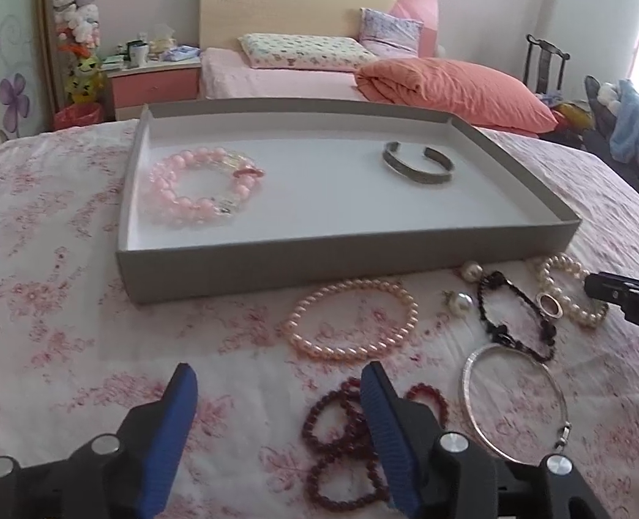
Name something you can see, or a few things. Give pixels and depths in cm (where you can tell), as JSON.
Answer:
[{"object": "white pearl bracelet", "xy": [570, 291]}, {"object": "black bead bracelet", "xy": [518, 316]}, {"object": "pink pearl bracelet", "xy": [352, 319]}, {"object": "metal cuff", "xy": [418, 164], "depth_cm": 33.6}, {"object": "dark red bead string", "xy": [346, 447]}, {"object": "grey tray", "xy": [331, 272], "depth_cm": 19.7}]

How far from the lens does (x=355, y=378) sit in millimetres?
163

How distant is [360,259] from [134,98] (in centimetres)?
186.1

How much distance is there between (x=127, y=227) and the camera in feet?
0.561

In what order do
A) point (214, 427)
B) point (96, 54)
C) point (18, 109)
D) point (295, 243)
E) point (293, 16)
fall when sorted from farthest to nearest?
1. point (293, 16)
2. point (96, 54)
3. point (18, 109)
4. point (295, 243)
5. point (214, 427)

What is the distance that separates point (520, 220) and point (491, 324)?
0.481 feet

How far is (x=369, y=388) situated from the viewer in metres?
0.110

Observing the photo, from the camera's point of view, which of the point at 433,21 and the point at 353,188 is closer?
the point at 353,188

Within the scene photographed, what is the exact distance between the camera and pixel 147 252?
15.2 cm

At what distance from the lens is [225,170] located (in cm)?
27.4

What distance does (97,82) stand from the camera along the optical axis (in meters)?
1.538

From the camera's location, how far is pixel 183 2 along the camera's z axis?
1625mm

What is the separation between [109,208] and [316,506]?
0.723ft

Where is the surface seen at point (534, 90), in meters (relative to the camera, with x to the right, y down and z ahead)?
(1.603, -1.248, 2.231)

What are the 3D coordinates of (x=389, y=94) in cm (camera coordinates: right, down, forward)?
(28.0, -63.6, 133.9)

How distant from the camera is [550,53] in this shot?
2.010 metres

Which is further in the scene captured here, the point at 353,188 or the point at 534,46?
the point at 534,46

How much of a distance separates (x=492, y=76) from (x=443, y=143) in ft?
3.870
